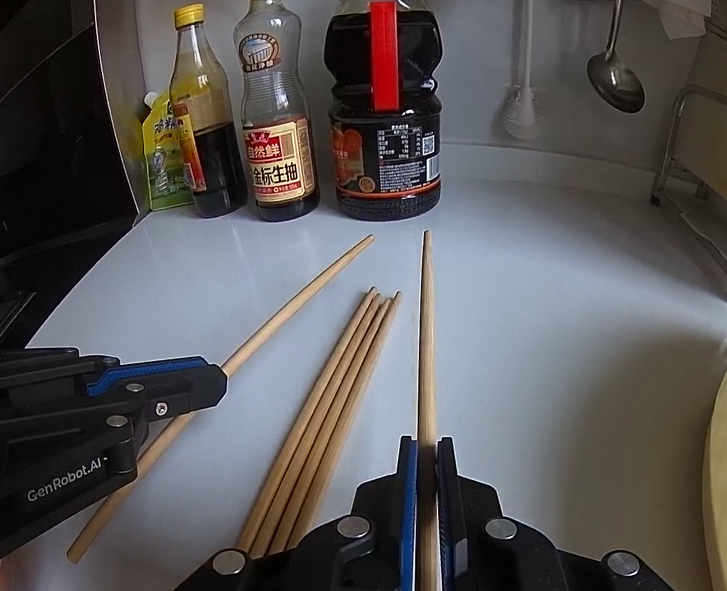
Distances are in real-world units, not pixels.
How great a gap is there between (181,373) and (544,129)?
0.433 meters

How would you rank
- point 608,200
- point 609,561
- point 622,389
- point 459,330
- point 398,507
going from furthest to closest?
point 608,200
point 459,330
point 622,389
point 398,507
point 609,561

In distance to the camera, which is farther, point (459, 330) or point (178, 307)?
point (178, 307)

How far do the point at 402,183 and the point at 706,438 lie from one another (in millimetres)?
296

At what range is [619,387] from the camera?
17.9 cm

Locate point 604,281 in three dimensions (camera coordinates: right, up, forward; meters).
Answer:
(0.181, 0.016, 0.258)

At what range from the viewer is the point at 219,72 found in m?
0.347

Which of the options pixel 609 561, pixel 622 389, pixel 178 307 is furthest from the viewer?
pixel 178 307

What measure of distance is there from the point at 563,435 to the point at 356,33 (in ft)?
1.060

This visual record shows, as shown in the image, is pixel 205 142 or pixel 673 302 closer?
pixel 673 302

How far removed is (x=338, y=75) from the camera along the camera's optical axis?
304 mm

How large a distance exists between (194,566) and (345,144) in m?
0.320

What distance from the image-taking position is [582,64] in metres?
0.334

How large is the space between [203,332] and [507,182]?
357mm

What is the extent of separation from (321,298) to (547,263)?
17.4 centimetres

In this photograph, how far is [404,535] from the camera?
0.229 ft

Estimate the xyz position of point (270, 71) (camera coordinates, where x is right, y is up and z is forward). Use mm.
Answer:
(-88, 200, 300)

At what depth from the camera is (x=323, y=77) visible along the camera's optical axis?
379mm

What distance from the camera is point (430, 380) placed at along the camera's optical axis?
0.142 m

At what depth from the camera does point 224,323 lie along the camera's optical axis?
264 millimetres

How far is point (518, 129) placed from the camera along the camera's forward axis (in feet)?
1.271

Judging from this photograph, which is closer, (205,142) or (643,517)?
(643,517)

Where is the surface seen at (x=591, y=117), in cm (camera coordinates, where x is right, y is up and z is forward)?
(24.9, 22.0, 36.6)
